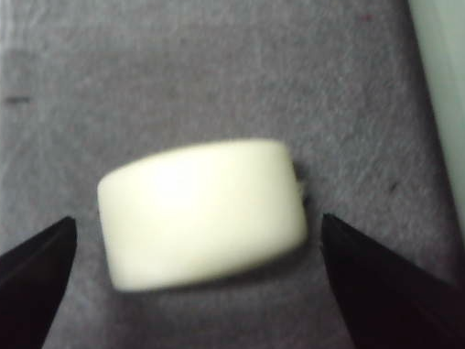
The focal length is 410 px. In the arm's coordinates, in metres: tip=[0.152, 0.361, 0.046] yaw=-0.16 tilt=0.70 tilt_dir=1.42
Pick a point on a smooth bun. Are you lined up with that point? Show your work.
Smooth bun: pixel (202, 212)
Where the gripper would land if it went straight down: (201, 229)
Gap right in the picture: about 0.000 m
Gap up in the picture: about 0.004 m
Picture right, in the arm's axes = (cos(yaw), sin(yaw)) = (cos(-0.16), sin(-0.16)) = (0.987, -0.159)
Picture up, in the arm's axes = (-sin(yaw), cos(yaw)) = (0.159, 0.987)
Move = gap right * picture right + gap up * picture up = 0.000 * (0.987, -0.159) + 0.004 * (0.159, 0.987) = (0.001, 0.004) m
Target = tip + move = (0.152, 0.361) + (0.001, 0.004) = (0.153, 0.365) m
Distance to move = sqrt(0.001^2 + 0.004^2) = 0.004 m
Lined up (within 0.02 m)? 0.004 < 0.02, so yes
